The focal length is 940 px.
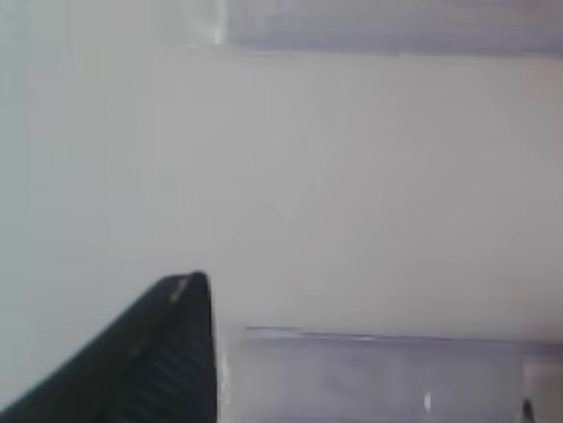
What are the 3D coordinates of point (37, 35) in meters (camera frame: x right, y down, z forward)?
(-0.073, -0.053, 0.292)

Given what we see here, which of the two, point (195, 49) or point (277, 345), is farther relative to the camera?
point (277, 345)

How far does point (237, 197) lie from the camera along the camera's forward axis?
0.980 feet

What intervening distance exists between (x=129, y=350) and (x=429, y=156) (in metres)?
0.20

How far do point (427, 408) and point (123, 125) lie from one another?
0.434 ft

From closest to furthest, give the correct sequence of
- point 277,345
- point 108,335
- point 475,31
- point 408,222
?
point 108,335 < point 475,31 < point 408,222 < point 277,345

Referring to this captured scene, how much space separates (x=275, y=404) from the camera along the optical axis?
0.32 meters

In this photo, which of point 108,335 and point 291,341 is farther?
point 291,341

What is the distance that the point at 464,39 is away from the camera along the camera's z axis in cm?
26.9

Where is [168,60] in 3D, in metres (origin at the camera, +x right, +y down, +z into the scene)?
(-0.034, -0.046, 0.287)

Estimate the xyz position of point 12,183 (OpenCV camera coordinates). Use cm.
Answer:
(-8.3, -1.0, 31.1)

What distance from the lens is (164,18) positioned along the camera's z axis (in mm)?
283

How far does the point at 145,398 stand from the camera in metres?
0.10

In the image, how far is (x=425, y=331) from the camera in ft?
0.99

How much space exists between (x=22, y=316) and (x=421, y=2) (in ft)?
0.54

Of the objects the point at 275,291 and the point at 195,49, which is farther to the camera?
the point at 275,291

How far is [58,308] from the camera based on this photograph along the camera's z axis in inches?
12.73

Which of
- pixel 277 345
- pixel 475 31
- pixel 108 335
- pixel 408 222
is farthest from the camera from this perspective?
pixel 277 345

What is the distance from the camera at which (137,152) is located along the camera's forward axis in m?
0.30

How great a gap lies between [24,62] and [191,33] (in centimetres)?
5.3

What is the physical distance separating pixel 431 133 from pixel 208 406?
0.18 m

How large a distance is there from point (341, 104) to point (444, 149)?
0.112ft

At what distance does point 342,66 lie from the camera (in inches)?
10.95
